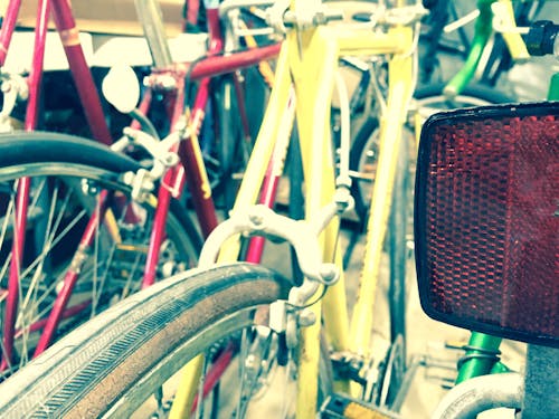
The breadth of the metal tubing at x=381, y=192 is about 0.026 m.
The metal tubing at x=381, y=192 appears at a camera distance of 1.103 m.
